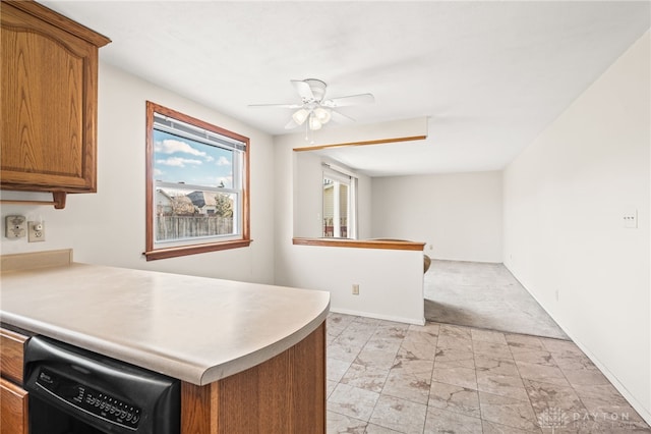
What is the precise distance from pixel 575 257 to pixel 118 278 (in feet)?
11.6

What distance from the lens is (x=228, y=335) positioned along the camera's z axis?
75cm

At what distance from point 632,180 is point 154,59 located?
3268 millimetres

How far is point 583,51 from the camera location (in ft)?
6.47

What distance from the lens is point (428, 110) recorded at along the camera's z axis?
3.10 m

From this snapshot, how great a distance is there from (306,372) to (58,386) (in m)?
0.67

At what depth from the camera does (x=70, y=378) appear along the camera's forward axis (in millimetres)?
778

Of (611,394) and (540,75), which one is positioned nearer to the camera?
(611,394)

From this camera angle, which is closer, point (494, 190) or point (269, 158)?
point (269, 158)

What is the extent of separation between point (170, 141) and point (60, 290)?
6.07ft

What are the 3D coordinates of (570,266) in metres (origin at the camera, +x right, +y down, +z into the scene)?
(2.34, 0.47, 2.88)

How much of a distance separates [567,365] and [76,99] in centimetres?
377

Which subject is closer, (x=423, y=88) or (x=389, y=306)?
(x=423, y=88)

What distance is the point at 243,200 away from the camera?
139 inches

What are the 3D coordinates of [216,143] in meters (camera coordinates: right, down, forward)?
(-1.16, -0.78, 3.18)

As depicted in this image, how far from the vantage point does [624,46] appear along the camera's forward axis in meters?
1.91

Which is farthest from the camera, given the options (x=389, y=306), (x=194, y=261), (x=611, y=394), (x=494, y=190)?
(x=494, y=190)

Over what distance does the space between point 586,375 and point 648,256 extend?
104cm

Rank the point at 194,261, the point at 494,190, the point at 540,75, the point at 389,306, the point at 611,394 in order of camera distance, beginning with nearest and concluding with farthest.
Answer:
the point at 611,394
the point at 540,75
the point at 194,261
the point at 389,306
the point at 494,190

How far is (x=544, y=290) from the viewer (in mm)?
3699

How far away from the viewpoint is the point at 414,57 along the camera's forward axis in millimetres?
2047

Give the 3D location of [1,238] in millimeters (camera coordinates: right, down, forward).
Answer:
(-1728, 117, 1603)

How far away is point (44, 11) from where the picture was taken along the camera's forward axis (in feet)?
4.85
